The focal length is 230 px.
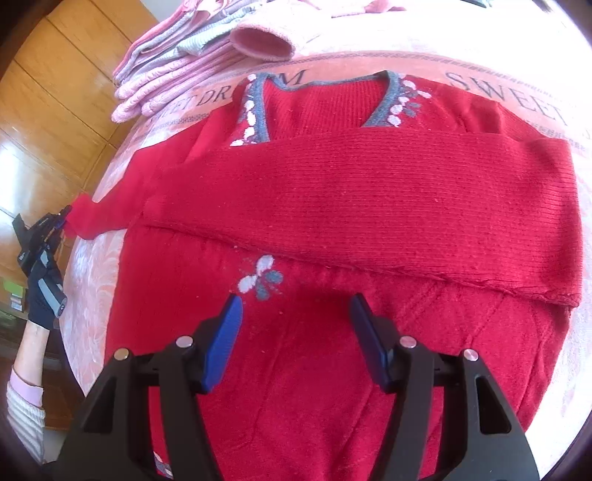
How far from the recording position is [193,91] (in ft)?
1.15

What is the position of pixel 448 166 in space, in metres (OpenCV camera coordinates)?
(0.102, -0.051, 0.122)

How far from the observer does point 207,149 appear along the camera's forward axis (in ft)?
0.76

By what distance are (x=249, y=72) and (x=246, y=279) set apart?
34.0 cm

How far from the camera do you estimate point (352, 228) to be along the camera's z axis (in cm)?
13.0

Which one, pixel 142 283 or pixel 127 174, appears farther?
pixel 127 174

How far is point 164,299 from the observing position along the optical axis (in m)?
0.17

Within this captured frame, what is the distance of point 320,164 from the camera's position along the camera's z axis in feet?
0.49

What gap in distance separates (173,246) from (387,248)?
180 millimetres

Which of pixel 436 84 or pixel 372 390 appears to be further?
pixel 436 84

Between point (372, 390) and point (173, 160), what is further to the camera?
point (173, 160)

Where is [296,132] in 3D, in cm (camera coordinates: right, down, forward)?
(-0.1, -9.9, 18.7)

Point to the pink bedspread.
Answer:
(93, 281)

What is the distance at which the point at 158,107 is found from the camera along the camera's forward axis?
38.7 cm

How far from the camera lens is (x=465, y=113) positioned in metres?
0.13

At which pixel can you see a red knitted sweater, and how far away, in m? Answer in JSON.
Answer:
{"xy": [333, 207], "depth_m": 0.138}

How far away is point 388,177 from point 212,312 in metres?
0.15

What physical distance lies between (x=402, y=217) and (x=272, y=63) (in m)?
0.33

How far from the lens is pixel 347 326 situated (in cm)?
11.7
